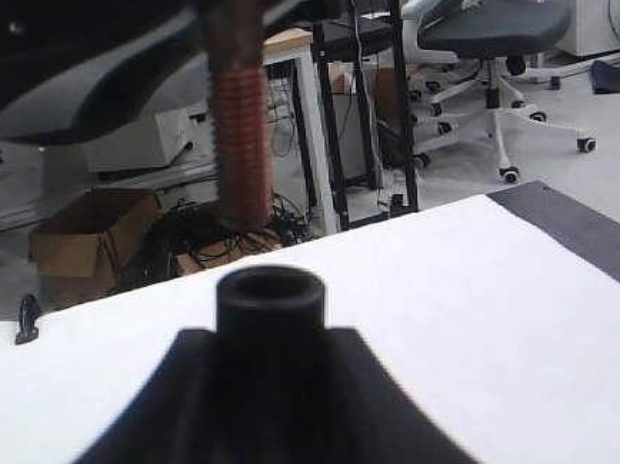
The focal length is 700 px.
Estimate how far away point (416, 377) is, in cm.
53.6
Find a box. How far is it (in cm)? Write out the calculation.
Pixel: (82, 249)
Endpoints: (42, 281), (157, 202)
Size in the image = sqrt((157 - 42)^2 + (281 - 202)^2) = 140 px
Actual size: about 43.2 cm
Distance from the camera = focal length * actual size / size in the image = 700 * 43.2 / 140 = 216.0 cm
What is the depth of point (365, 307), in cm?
63.5
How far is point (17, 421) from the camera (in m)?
0.575
